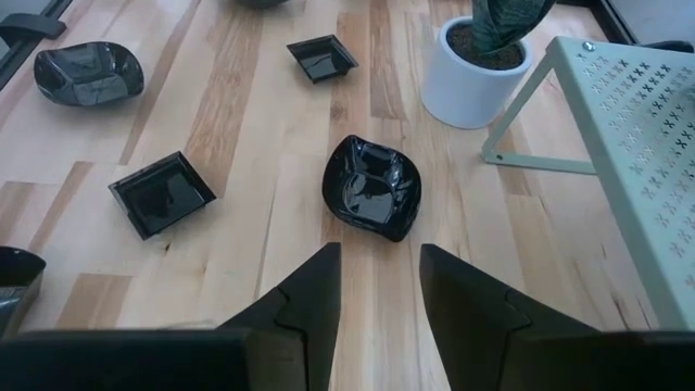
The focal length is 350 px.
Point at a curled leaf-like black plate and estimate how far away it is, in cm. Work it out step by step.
Position in the image: (373, 185)
Edges: (326, 169), (418, 205)
Size in pixels = √((418 − 326)² + (205 − 169)²) = 99 px
Actual size ≈ 8.4 cm
Distance = focal length × actual size ÷ size in pixels = 350 × 8.4 ÷ 99 = 29.7 cm
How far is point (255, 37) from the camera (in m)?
0.43
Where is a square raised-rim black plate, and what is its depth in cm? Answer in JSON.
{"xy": [163, 191], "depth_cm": 29.4}
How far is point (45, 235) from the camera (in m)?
0.27
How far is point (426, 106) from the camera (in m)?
0.39
